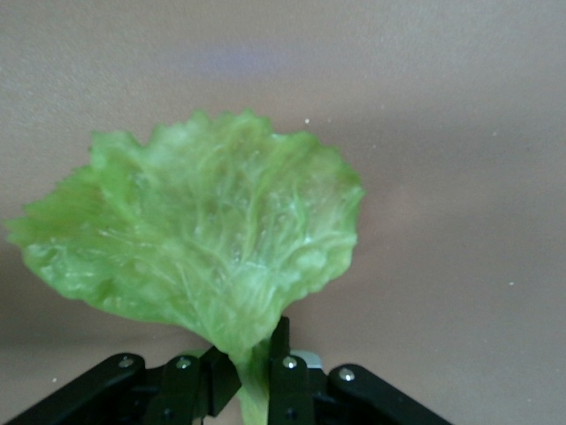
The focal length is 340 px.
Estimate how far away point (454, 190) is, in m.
0.15
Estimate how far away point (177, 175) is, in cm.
11.6
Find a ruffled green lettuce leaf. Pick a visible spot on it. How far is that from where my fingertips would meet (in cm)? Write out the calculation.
Where the fingertips would meet: at (262, 338), depth ~ 16.4 cm
Ruffled green lettuce leaf: at (203, 257), depth ~ 11.8 cm
Ahead = object depth - fingertip depth = 11.8 - 16.4 = -4.6 cm
Right of the fingertips ~ -1.7 cm
Down from the fingertips ~ -4.5 cm
Straight-line distance = sqrt(ahead**2 + right**2 + down**2) = sqrt((-4.6)**2 + (-1.7)**2 + (-4.5)**2) = 6.7 cm
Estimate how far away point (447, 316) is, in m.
0.17
